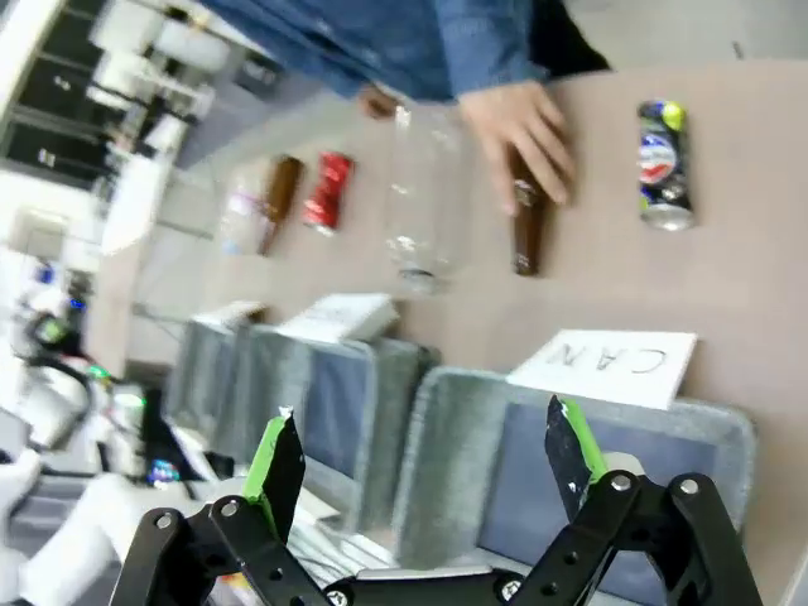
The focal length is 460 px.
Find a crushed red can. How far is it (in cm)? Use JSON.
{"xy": [321, 215], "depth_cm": 69.0}
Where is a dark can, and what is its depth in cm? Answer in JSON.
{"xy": [665, 208], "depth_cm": 33.4}
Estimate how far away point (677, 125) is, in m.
0.331
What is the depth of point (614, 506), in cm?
9.3
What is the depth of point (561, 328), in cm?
43.4
